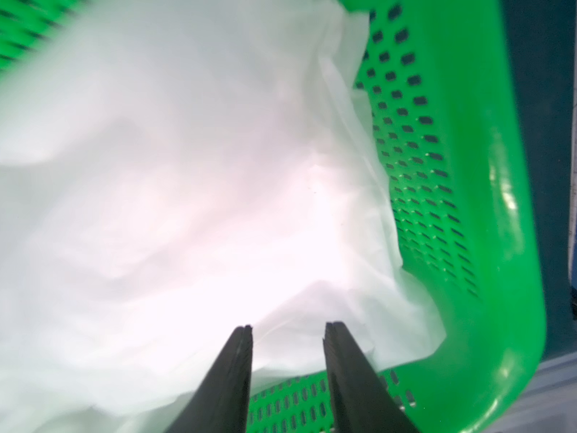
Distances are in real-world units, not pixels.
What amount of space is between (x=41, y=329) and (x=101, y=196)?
0.094 metres

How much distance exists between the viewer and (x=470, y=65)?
0.079m

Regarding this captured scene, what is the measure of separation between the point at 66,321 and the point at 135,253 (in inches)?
2.47

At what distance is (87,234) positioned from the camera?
0.136 m

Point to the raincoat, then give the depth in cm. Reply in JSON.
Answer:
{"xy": [162, 188], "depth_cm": 13.5}

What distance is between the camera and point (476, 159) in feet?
0.303

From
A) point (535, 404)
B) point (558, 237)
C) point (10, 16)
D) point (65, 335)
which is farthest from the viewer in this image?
point (535, 404)

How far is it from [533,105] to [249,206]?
21.1cm

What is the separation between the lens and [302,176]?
142mm

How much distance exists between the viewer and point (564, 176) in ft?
0.647

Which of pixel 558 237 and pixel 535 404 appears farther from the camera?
pixel 535 404

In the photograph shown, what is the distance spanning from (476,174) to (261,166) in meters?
0.099

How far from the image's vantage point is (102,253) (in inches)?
5.59

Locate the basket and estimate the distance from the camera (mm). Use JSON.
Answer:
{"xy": [492, 224], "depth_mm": 99}

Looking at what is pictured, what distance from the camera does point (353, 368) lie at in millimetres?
72

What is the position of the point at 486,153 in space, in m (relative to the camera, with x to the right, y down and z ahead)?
(0.070, -0.021, 0.088)

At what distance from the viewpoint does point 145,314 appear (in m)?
0.162

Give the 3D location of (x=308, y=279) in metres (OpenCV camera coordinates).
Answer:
(0.013, 0.040, 0.168)

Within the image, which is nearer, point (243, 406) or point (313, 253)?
point (243, 406)
